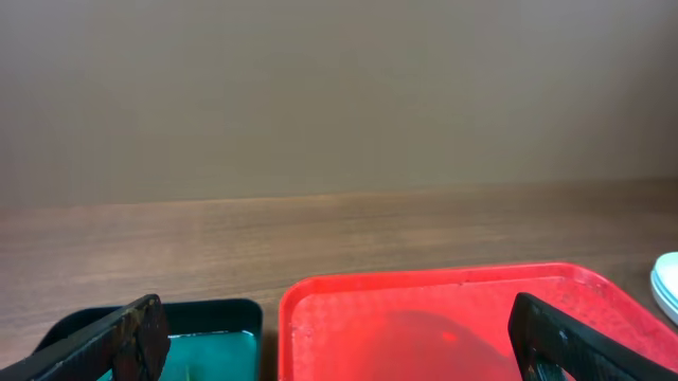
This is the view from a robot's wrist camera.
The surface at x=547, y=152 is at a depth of 694 mm.
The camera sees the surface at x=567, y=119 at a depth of 666 mm.
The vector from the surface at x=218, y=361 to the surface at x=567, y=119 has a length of 722 mm.
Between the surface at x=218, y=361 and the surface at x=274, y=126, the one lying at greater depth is the surface at x=274, y=126.
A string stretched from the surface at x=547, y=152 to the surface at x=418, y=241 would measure 384 mm.
